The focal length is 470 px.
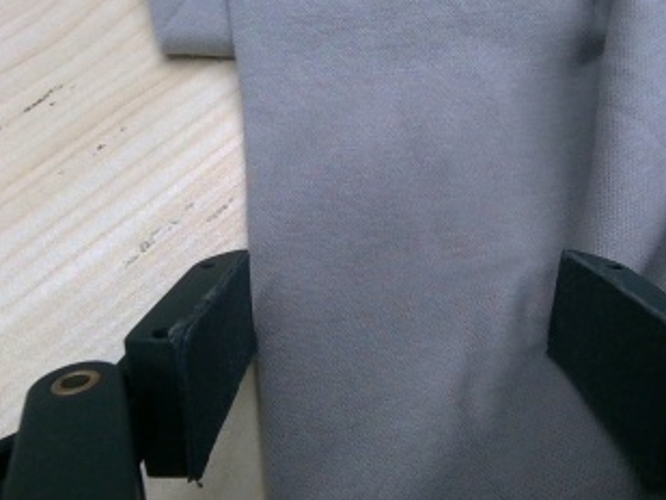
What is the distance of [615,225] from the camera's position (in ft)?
0.300

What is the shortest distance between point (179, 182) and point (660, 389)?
11.2 centimetres

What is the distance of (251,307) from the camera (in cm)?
9.1

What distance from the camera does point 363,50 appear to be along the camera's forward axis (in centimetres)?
13.5

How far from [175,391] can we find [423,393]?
0.044 m

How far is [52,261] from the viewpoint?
11.7 cm

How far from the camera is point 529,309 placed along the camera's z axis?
9.0 centimetres

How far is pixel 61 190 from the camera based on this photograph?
0.125 meters

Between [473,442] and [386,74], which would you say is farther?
[386,74]

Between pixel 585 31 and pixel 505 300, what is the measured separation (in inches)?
3.25

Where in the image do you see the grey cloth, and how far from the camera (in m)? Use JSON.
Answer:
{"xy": [401, 154], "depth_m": 0.107}

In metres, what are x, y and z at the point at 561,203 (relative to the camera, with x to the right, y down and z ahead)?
(0.049, -0.010, 0.098)

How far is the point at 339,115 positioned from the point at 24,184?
0.278 feet

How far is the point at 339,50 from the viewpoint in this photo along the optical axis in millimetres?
136

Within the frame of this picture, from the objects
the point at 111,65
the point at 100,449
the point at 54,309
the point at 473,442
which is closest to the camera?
the point at 100,449

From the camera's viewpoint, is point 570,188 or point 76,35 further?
point 76,35

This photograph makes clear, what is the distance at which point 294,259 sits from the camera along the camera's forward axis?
97 mm

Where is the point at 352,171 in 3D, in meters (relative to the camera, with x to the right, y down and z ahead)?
(0.005, -0.018, 0.105)
